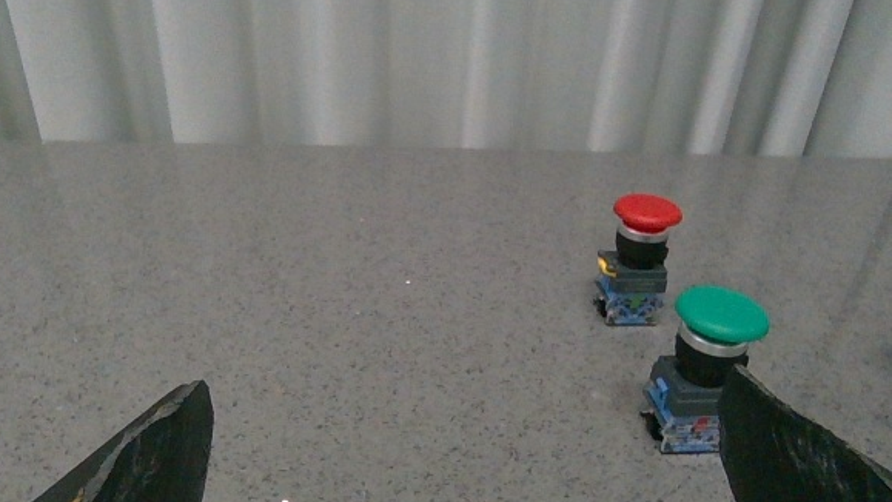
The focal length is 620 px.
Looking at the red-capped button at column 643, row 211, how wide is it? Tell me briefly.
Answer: The estimated width of the red-capped button at column 643, row 211 is 1.5 inches.
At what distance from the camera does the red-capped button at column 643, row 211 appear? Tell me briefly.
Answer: The red-capped button at column 643, row 211 has a depth from the camera of 14.1 inches.
